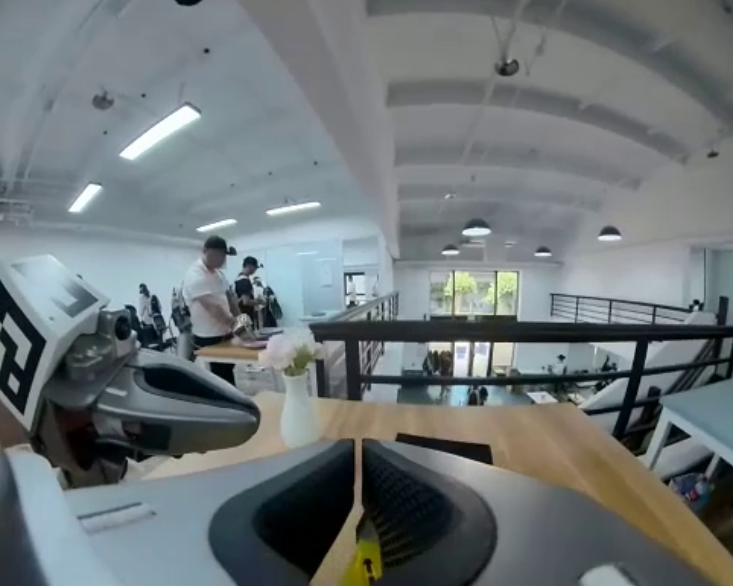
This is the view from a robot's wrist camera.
Camera distance of point column 276, row 261? (Unit: feet) Leave out the unit.
Answer: 18.4
Looking at this photo, what's the depth of point column 458, row 242? (Unit: feet) Leave out the unit.
Answer: 20.8
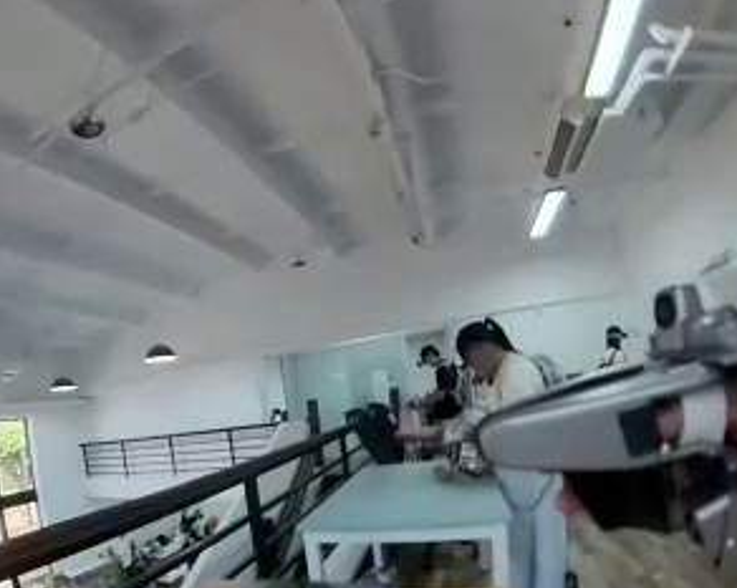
Camera distance of point column 574, row 346? (Unit: feet) Leave out the unit.
Answer: 17.6
Looking at this photo, what's the depth of point column 251, row 190? (Unit: feet) Leave out the unit.
Answer: 14.5
